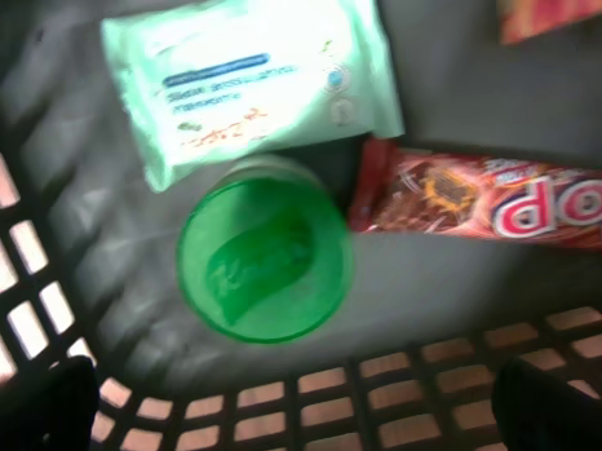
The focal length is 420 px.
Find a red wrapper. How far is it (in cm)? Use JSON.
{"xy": [477, 198], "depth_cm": 22.0}
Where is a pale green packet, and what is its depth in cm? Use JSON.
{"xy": [251, 76], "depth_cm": 19.3}
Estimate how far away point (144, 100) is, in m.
0.196
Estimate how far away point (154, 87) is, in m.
0.193
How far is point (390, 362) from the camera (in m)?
0.237
